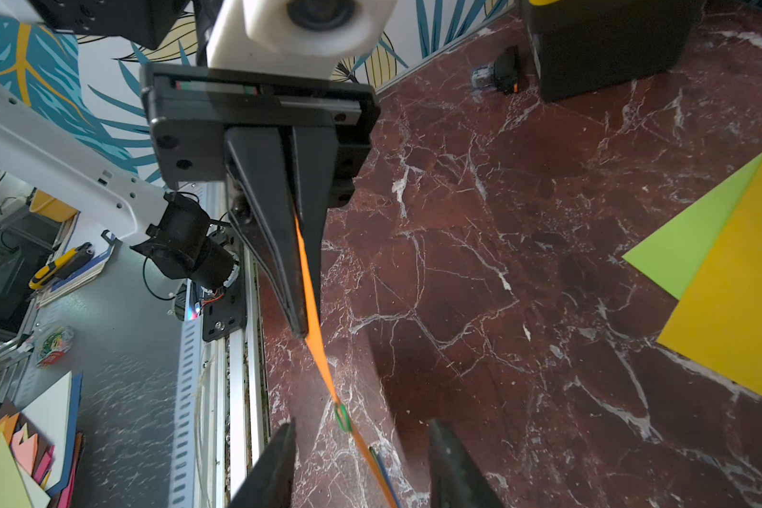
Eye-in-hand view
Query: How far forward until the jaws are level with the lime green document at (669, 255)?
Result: 0.205 metres
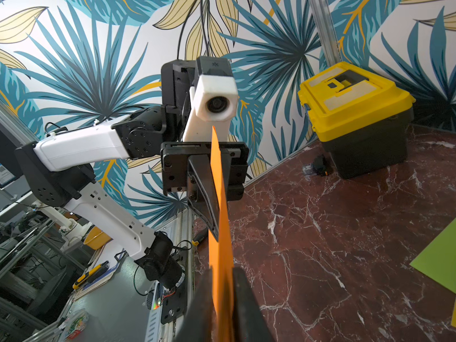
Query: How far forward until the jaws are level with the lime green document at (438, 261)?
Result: 0.143 metres
